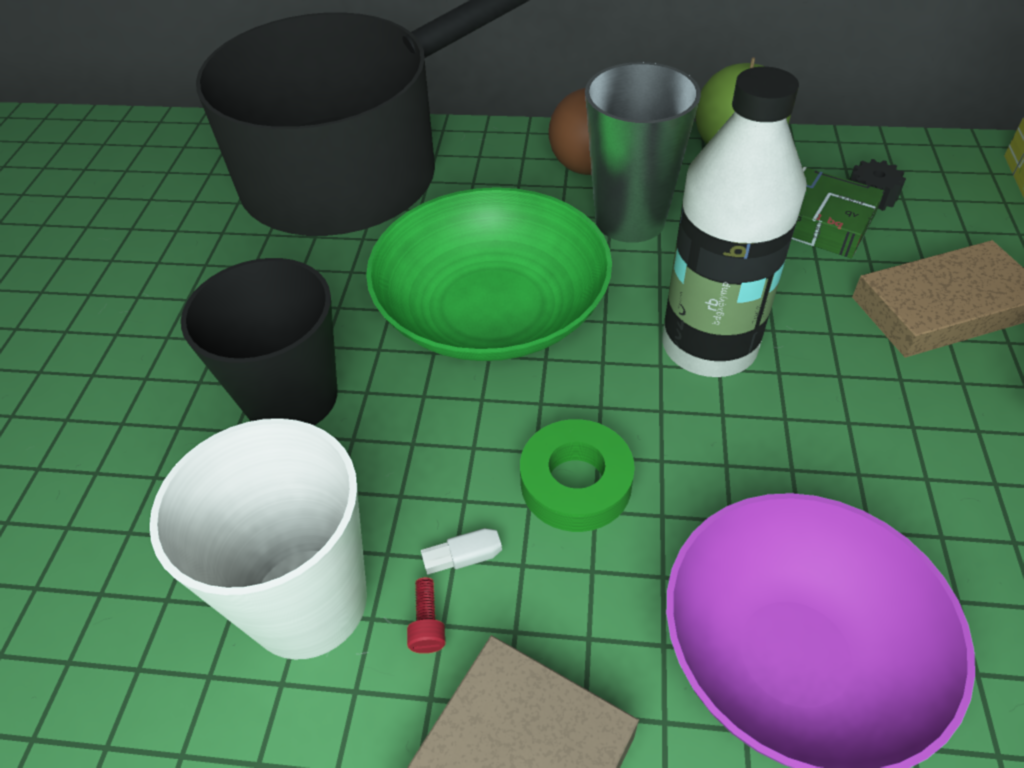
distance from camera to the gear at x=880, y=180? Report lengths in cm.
60.9 cm
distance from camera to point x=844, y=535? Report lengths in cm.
40.9 cm
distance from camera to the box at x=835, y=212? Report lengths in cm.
58.2 cm
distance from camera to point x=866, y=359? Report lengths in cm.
52.2 cm
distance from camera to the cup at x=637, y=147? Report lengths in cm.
53.1 cm
